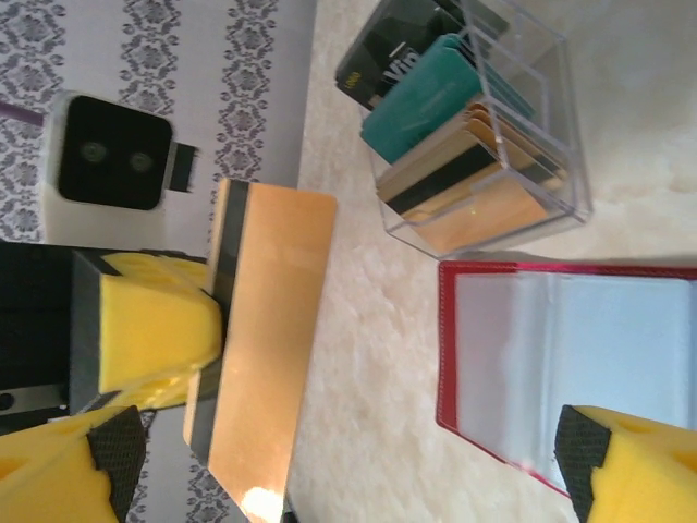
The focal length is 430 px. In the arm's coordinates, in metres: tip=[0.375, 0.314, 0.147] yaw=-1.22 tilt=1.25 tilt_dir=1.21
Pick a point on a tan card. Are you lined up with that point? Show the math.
Tan card: pixel (267, 327)
Spot straight below the gripper: (689, 403)
Gap right in the picture ≈ -0.018 m
Gap up in the picture ≈ 0.023 m
Picture right, in the arm's axes = (cos(yaw), sin(yaw)) = (cos(-1.22), sin(-1.22)) = (0.344, -0.939)
Picture up, in the arm's axes = (-sin(yaw), cos(yaw)) = (0.939, 0.344)
Move = gap right · picture right + gap up · picture up = -0.018 · (0.344, -0.939) + 0.023 · (0.939, 0.344) = (0.015, 0.025) m
New position = tip + move = (0.375, 0.314) + (0.015, 0.025) = (0.390, 0.339) m
Length of the move = √(0.015² + 0.025²) = 0.029 m
Lined up (within 0.02 m)? 0.029 ≥ 0.02, so no
